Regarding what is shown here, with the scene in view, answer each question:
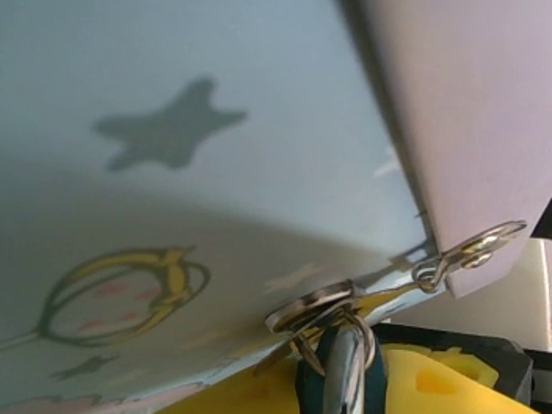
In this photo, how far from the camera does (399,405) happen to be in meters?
0.076

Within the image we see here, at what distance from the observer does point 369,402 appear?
75 millimetres

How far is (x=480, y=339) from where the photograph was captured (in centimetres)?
17.6

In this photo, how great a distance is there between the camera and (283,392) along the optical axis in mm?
81

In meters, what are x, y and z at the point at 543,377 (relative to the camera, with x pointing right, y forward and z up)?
(0.078, 0.177, -0.050)

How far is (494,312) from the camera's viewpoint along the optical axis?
0.197m

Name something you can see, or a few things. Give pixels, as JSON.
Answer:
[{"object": "metal hasp", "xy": [466, 250]}]

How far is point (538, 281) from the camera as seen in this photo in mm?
191

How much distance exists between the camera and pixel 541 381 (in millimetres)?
177

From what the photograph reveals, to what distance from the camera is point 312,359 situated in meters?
0.078
